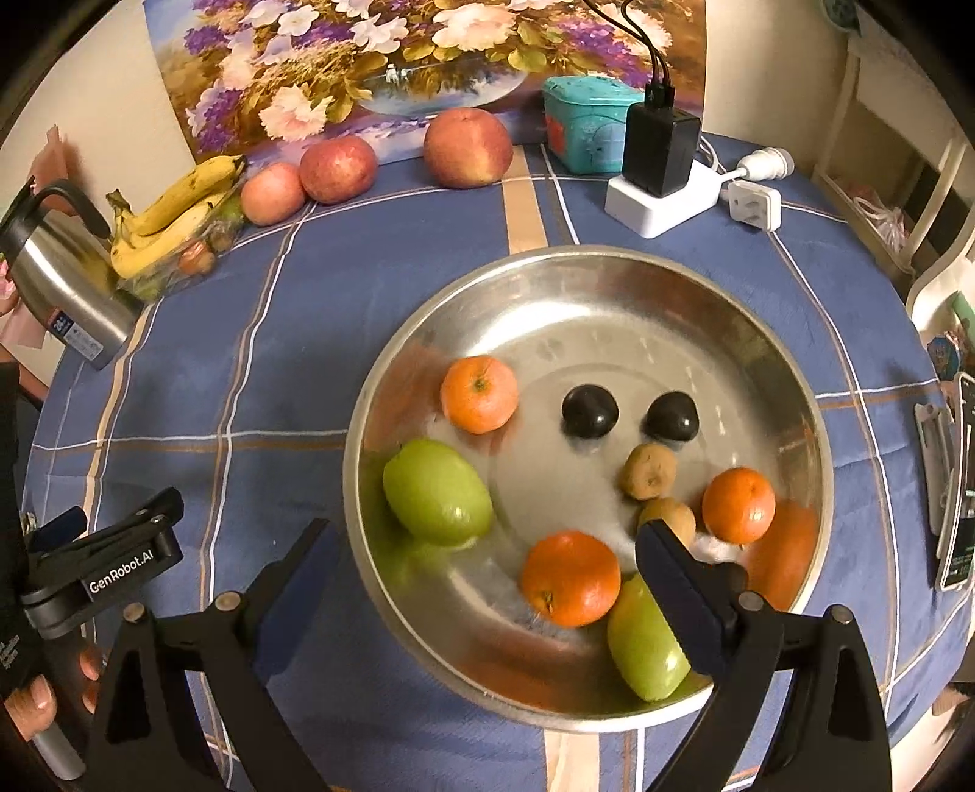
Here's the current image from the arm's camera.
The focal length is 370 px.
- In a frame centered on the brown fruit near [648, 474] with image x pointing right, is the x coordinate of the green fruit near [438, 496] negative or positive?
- Negative
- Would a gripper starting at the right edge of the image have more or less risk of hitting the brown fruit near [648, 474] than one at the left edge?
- More
